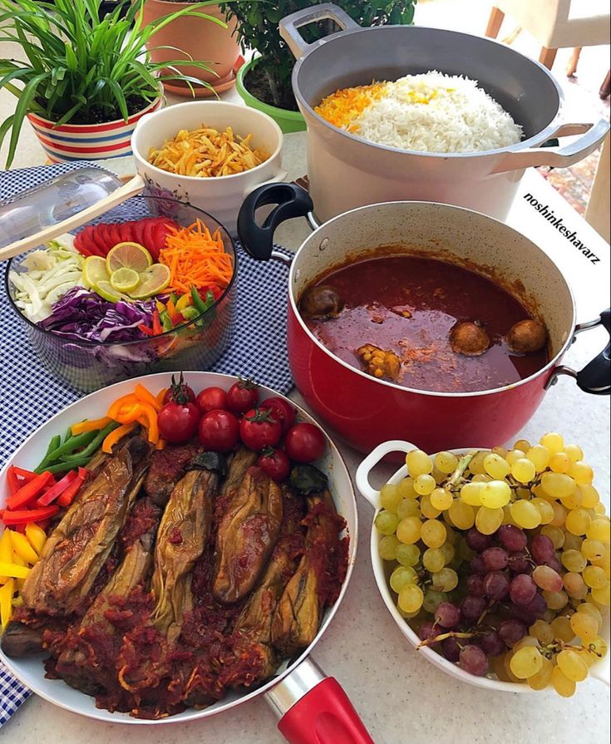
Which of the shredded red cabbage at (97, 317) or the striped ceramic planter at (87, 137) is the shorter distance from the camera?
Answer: the shredded red cabbage
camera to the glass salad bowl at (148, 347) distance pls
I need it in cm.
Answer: approximately 87.9 cm
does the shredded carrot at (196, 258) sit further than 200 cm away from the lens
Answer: no
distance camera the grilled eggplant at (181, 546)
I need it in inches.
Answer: approximately 30.1 in
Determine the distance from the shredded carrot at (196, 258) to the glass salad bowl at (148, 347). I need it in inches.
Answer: approximately 4.6 in
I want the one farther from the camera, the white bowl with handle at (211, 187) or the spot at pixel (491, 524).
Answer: the white bowl with handle at (211, 187)
